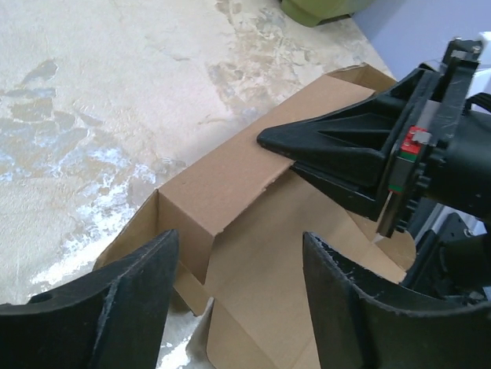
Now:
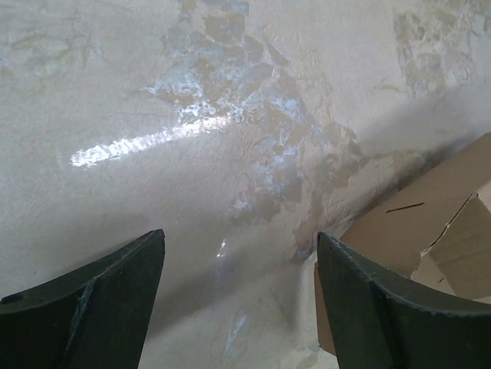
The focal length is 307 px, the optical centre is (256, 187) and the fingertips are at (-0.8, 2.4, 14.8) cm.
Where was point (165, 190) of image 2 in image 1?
out of view
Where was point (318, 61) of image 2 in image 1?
[134, 116]
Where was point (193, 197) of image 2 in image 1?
[14, 247]
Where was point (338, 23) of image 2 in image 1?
[149, 85]
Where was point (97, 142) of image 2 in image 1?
out of view
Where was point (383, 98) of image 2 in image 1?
[211, 129]
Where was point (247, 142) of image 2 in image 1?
[68, 191]
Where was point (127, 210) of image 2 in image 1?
out of view
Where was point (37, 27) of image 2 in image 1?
out of view
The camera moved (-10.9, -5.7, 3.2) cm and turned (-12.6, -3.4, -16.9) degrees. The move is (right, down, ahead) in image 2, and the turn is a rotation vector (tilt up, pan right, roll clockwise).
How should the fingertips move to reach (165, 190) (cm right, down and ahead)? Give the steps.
In image 1: out of view, so can't triangulate
Depth ≈ 16.8 cm
Right of the camera = (x - centre x) · depth / focal length = (165 - 256) · 16.8 / 307 = -5.0 cm
Down from the camera = (y - centre y) · depth / focal length = (190 - 187) · 16.8 / 307 = 0.2 cm
From the fingertips = (right, down, depth) - fingertips = (-5.0, 0.2, 16.8) - (-0.8, 2.4, 14.8) = (-4.2, -2.2, 2.0) cm
If I closed now, would that point be between the fingertips? no
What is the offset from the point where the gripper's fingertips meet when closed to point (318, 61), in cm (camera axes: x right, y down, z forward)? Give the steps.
In image 1: (134, 116)
Lens distortion: small
Corrected for the turn = (134, 116) rotated by (12.6, 3.4, 16.9) degrees = (182, 10)
Disparity in x = 182 - 318 = -136 px
Pixels from centre = 182 - 256 = -74 px
Depth = (focal length · move right - pixels from centre · move ahead) / disparity = (307 · (-10.9) - (-74) · 3.2) / (-136) = (-3346.3 - (-236.8)) / (-136) = -3109.5 / (-136) = 22.9 cm
Right of the camera = (x - centre x) · depth / focal length = (318 - 256) · 22.9 / 307 = 4.6 cm
Down from the camera = (y - centre y) · depth / focal length = (61 - 187) · 22.9 / 307 = -9.4 cm
From the fingertips = (right, down, depth) - fingertips = (4.6, -9.4, 22.9) - (-0.8, 2.4, 14.8) = (5.4, -11.8, 8.1) cm
If I closed now, would that point be between the fingertips? no
